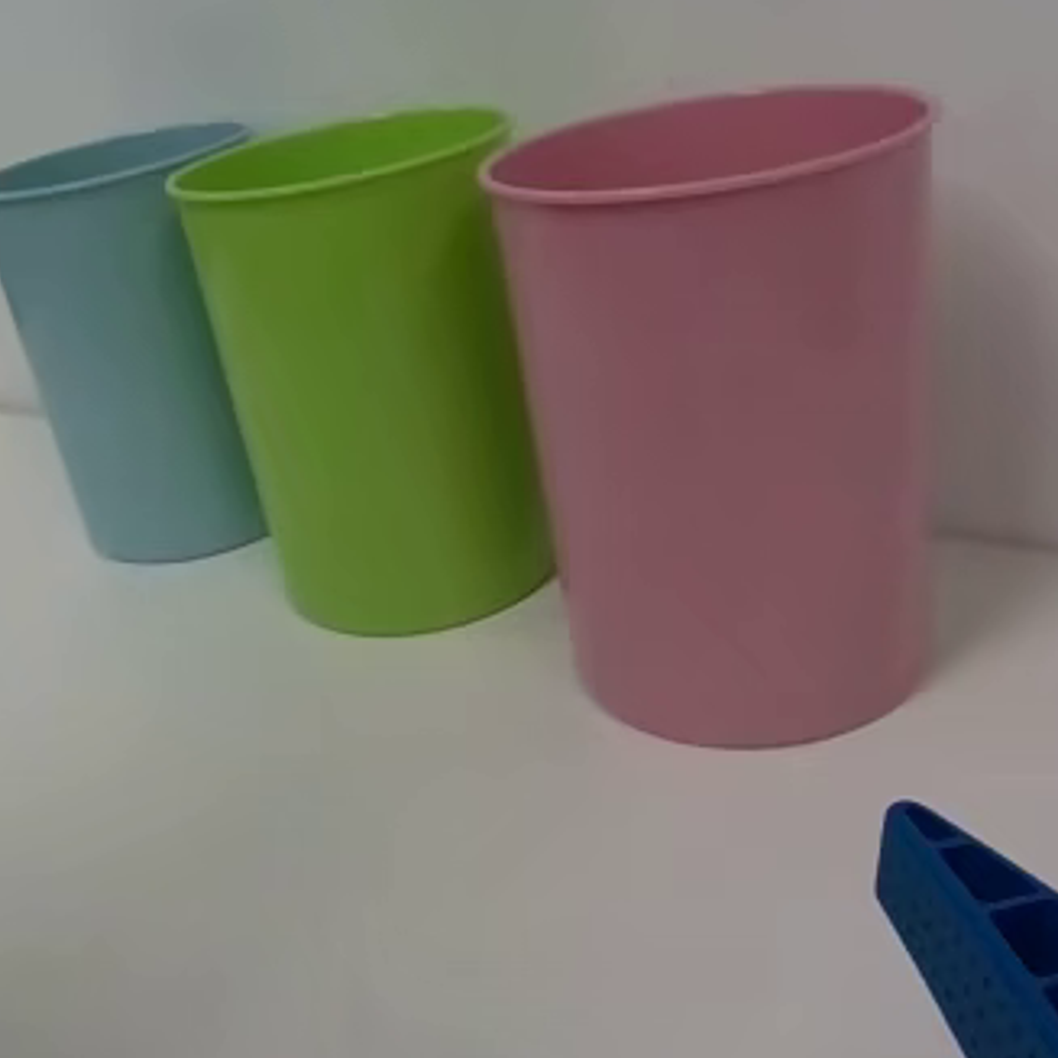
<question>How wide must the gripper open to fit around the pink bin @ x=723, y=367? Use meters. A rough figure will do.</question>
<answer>Somewhere near 0.14m.</answer>
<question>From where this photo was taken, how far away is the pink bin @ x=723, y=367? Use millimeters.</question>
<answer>It's about 422mm away.</answer>
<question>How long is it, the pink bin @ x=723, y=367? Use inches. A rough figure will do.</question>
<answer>10in or so.</answer>
